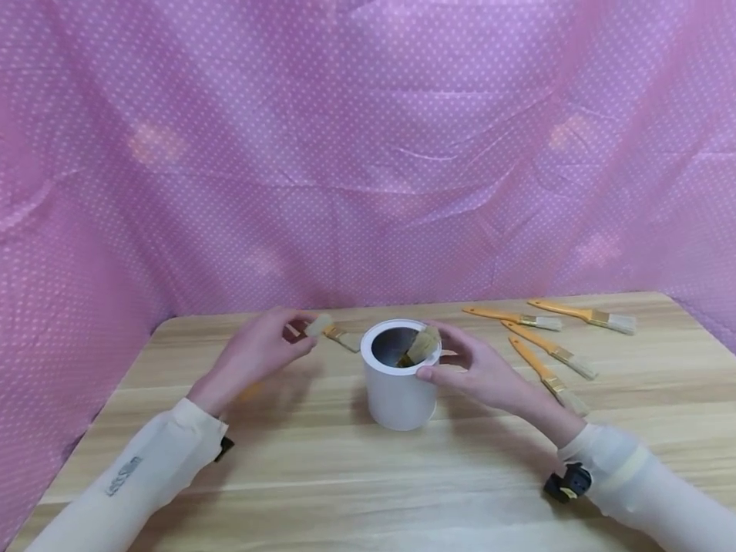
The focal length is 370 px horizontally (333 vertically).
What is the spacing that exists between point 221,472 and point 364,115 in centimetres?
53.4

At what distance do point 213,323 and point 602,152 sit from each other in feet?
2.380

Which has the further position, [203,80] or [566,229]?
[566,229]

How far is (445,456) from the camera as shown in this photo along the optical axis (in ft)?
1.560

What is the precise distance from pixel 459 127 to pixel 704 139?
1.276ft

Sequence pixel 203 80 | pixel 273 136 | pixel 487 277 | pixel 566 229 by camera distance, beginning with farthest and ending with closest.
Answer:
pixel 487 277
pixel 566 229
pixel 273 136
pixel 203 80

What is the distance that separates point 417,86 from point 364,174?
145mm

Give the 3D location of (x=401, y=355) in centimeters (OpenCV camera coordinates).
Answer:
(4.4, 11.6, 48.7)

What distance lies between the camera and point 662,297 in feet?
2.273

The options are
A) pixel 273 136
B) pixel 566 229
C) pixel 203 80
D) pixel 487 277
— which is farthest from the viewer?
pixel 487 277

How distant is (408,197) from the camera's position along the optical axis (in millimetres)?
558

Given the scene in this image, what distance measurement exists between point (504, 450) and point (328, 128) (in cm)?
52.8

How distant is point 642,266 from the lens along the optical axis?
0.687 m

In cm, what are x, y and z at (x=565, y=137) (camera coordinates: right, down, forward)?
(29.6, -22.9, 53.5)

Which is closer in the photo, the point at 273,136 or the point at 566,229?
the point at 273,136

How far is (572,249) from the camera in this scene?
0.652 m

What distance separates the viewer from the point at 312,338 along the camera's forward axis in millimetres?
499

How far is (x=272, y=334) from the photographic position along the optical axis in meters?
0.441

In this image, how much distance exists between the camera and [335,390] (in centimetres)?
57.5

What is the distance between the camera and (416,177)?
1.754ft

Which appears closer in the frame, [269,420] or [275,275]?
[269,420]

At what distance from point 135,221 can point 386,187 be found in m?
0.401

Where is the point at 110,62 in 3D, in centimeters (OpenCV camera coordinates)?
(-30.3, -27.9, 46.3)
